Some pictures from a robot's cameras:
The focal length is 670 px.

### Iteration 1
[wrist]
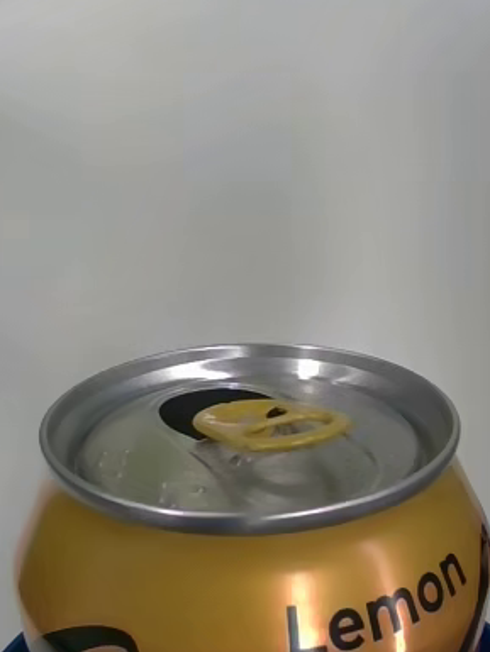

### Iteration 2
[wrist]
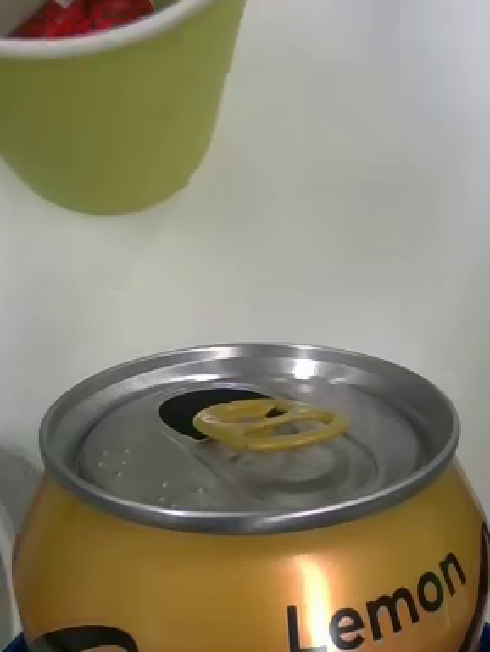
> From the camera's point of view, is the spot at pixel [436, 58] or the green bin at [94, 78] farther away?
The spot at pixel [436, 58].
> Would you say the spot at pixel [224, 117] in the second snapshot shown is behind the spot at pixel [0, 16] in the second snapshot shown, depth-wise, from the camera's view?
Yes.
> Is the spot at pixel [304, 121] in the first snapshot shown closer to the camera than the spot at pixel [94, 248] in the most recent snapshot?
Yes.
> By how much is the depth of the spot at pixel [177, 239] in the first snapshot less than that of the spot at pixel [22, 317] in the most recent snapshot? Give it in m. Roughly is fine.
0.10 m.
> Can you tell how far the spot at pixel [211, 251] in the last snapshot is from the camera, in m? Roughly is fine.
0.50 m.
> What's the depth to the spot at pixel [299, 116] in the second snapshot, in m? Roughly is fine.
0.53 m.
